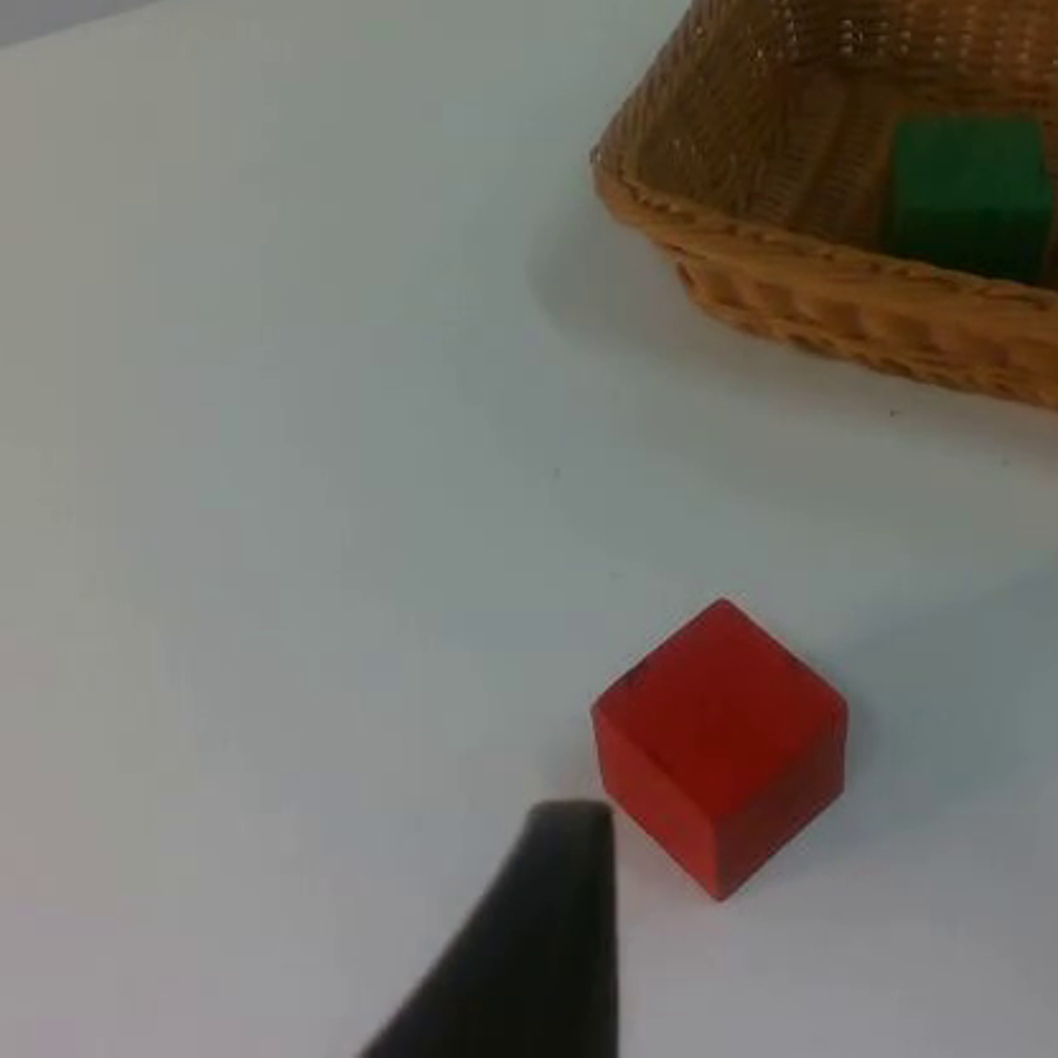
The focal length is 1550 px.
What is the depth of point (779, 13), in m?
0.61
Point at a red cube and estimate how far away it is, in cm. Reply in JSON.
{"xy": [721, 743], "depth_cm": 39.7}
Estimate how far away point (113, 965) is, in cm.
42.1
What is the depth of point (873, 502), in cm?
51.0
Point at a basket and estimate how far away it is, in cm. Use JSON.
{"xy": [977, 336], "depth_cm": 49.9}
